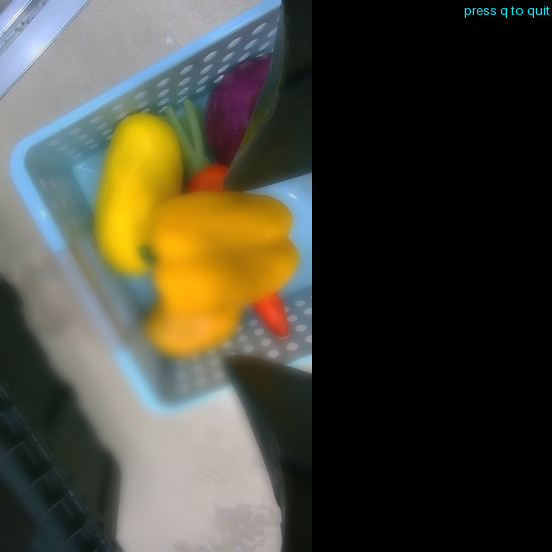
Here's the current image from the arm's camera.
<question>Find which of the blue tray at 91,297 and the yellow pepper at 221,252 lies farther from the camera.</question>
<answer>The blue tray</answer>
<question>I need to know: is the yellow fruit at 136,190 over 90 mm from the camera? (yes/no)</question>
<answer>Yes</answer>
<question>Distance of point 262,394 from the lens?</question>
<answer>98 mm</answer>
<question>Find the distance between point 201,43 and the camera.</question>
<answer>145 mm</answer>
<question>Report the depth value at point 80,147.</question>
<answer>202 mm</answer>
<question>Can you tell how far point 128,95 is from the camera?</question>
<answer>157 mm</answer>
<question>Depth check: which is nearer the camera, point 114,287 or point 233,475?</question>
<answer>Point 114,287</answer>
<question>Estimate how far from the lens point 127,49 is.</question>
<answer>218 mm</answer>
